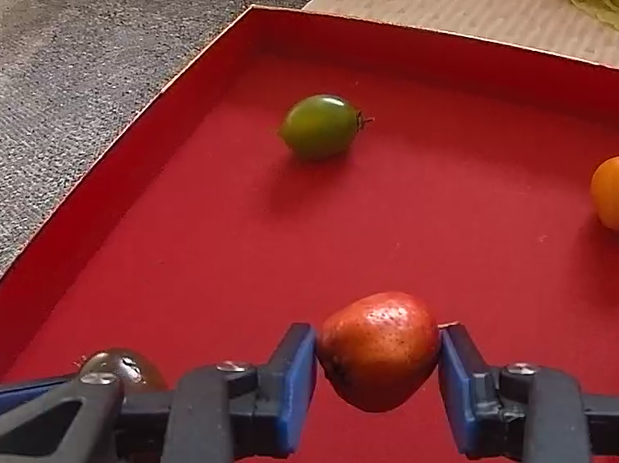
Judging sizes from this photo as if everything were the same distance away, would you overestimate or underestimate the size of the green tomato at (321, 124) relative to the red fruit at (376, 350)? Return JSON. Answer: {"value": "underestimate"}
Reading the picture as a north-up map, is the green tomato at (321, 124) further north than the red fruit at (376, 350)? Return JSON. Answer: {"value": "yes"}
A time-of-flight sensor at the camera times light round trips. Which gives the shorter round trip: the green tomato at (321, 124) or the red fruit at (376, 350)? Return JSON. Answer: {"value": "the red fruit"}
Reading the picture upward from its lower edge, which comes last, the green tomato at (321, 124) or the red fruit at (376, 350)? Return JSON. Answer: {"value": "the green tomato"}
